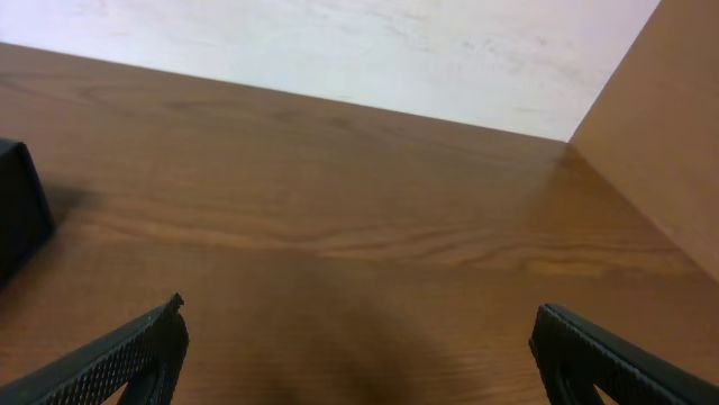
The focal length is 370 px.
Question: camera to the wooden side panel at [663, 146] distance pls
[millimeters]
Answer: 537 mm

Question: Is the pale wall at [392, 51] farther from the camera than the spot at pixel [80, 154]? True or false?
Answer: True

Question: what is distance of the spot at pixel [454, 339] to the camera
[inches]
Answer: 11.5 in

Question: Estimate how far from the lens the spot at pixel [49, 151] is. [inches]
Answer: 13.9 in

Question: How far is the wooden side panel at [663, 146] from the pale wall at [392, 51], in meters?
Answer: 0.430 m

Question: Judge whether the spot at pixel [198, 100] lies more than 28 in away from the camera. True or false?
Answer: False

